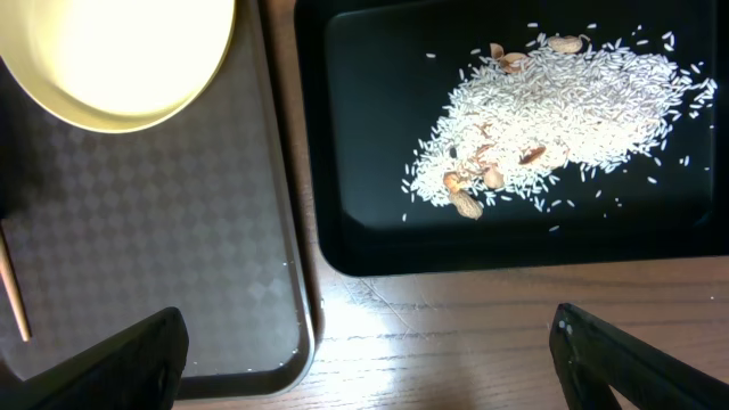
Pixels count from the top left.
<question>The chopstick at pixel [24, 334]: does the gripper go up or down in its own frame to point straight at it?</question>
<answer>Down</answer>
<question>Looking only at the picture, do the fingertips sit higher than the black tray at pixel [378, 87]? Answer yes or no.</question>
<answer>No</answer>
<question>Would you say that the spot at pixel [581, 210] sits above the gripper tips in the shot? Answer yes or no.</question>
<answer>Yes</answer>
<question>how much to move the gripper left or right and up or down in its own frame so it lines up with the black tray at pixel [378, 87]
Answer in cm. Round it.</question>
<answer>1 cm to the right; 4 cm up</answer>
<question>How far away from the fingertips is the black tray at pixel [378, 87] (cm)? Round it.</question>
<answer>20 cm</answer>
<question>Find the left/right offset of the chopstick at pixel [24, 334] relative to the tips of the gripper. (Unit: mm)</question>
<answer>289 mm to the left</answer>
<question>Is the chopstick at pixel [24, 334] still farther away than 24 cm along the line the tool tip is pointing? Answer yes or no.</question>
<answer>No</answer>
